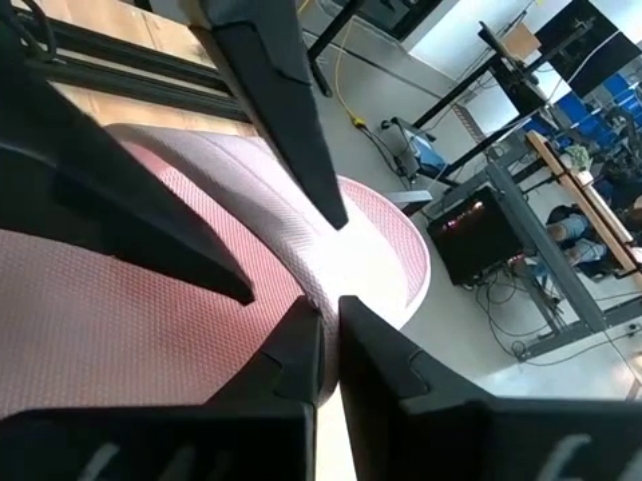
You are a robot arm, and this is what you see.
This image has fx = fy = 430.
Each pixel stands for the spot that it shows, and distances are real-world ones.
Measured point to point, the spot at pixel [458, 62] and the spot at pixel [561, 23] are 2.52 m apart.
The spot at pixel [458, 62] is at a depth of 5.22 m.
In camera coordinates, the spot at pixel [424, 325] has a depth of 2.43 m.
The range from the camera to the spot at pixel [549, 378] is 3.14 m.
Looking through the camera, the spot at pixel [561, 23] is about 2.81 m away.
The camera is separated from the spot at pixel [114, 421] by 0.03 m.
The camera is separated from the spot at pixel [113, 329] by 0.14 m.
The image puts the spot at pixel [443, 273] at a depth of 2.92 m.
